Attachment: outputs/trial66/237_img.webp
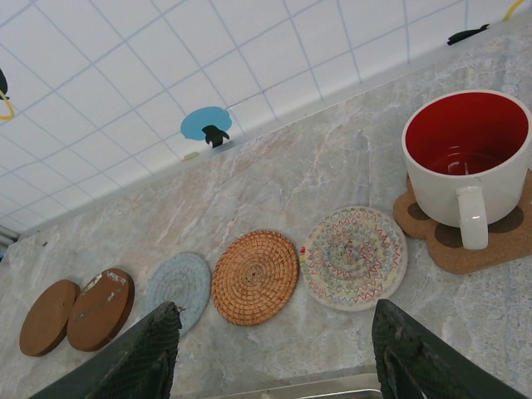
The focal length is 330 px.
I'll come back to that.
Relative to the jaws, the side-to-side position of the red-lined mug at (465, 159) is 17.8 centimetres to the right.
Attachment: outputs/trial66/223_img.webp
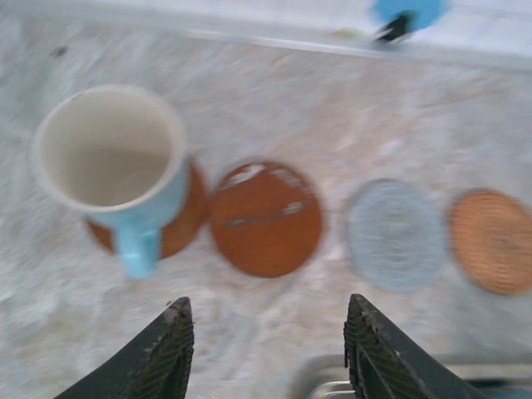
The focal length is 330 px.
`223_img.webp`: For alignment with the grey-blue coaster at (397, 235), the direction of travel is right.
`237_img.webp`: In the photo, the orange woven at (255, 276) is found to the left of the gripper.
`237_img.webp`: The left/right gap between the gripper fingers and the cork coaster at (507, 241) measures 18.6 centimetres to the right.
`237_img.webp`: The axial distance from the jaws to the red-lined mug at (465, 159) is 21.8 centimetres.
